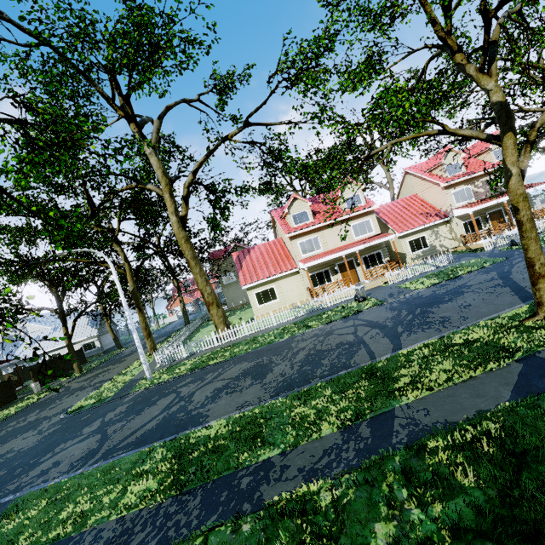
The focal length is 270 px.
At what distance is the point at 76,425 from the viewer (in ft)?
42.5

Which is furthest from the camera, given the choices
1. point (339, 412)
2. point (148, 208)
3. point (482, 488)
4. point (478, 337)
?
point (148, 208)

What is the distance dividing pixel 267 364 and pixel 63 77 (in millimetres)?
20955

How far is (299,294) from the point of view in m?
24.6

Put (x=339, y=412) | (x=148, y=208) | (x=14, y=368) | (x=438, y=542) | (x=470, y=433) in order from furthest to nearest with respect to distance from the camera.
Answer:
(x=14, y=368), (x=148, y=208), (x=339, y=412), (x=470, y=433), (x=438, y=542)

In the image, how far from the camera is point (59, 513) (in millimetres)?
6492

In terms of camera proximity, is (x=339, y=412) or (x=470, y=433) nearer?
(x=470, y=433)

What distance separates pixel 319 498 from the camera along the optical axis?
4613 mm

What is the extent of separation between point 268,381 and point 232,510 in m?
5.59

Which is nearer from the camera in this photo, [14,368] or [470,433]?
[470,433]

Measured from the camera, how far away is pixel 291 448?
612 cm

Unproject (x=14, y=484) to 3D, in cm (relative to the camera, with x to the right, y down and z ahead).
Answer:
(-853, 704, 902)

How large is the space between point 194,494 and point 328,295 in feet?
58.6

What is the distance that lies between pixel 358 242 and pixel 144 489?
21346mm

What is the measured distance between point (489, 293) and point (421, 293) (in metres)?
3.89

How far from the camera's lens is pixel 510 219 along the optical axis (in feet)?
77.2

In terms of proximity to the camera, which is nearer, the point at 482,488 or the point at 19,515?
the point at 482,488

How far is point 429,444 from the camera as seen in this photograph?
4.97 metres

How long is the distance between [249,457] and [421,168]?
3052 centimetres

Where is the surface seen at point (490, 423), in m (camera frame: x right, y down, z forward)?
(3.89, 2.70, 4.87)

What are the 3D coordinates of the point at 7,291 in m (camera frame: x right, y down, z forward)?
(-3.78, 0.27, 3.88)

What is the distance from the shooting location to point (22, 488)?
8.64 metres

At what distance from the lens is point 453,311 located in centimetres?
1145
